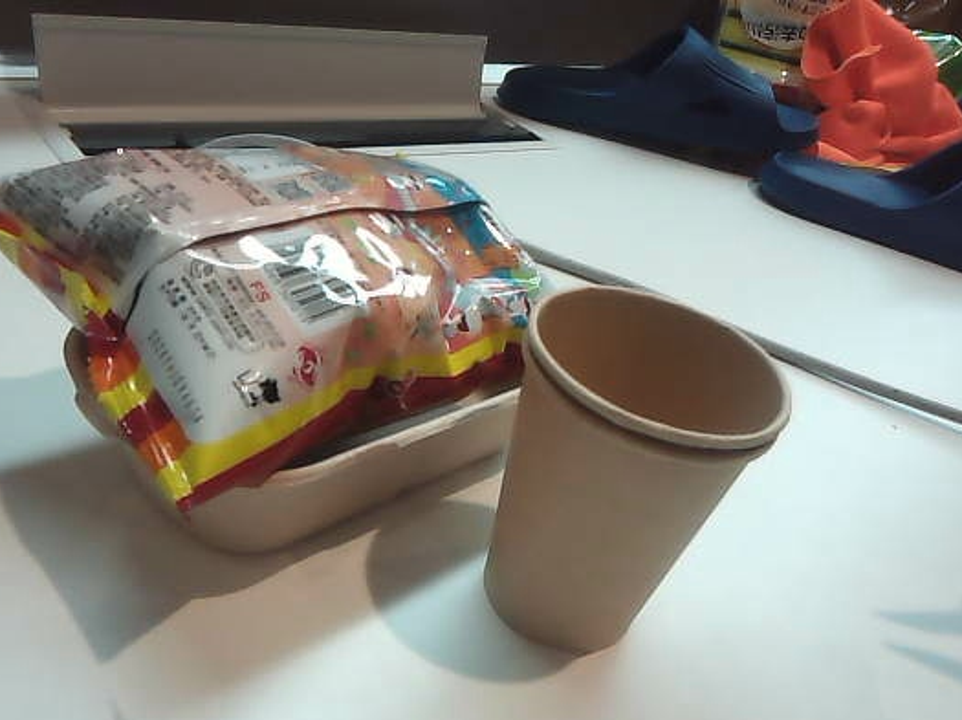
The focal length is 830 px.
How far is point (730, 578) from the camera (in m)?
0.315
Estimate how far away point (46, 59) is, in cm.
54.1
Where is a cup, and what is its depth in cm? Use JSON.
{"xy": [653, 402], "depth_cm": 27.2}
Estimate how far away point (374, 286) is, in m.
0.253
